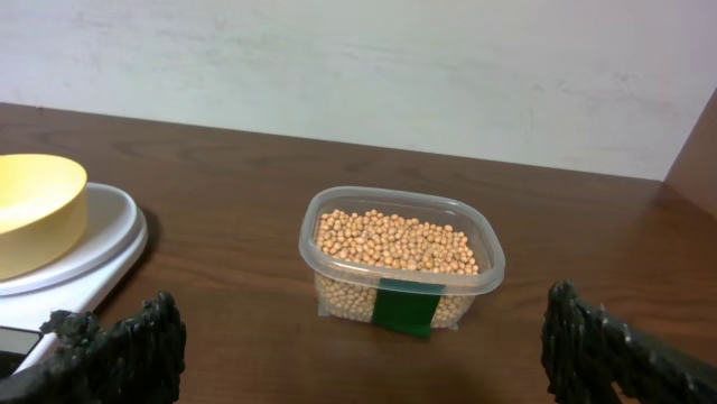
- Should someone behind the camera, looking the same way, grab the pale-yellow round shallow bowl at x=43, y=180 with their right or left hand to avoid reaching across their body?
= left
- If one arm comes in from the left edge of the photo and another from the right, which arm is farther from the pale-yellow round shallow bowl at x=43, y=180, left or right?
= right
